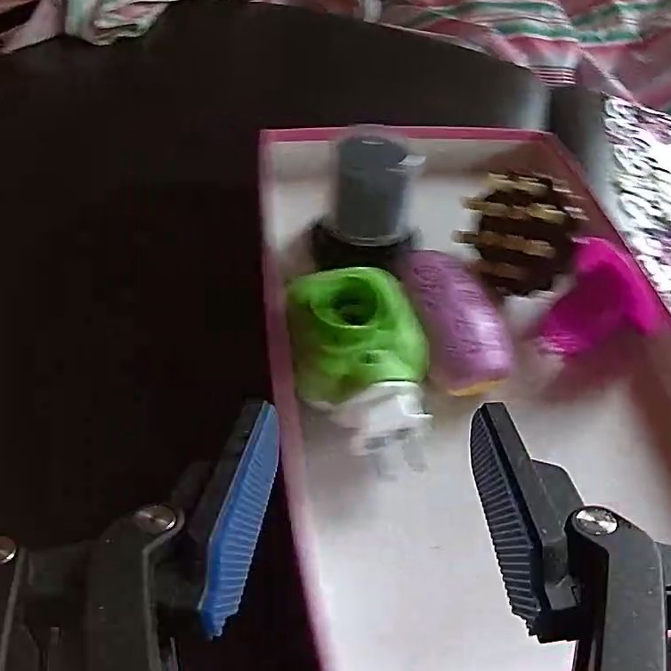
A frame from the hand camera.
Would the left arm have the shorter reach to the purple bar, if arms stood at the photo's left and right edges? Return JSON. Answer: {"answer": "no"}
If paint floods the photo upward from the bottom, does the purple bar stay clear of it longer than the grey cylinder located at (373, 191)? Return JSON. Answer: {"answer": "no"}
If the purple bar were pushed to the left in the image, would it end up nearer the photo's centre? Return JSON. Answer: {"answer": "yes"}
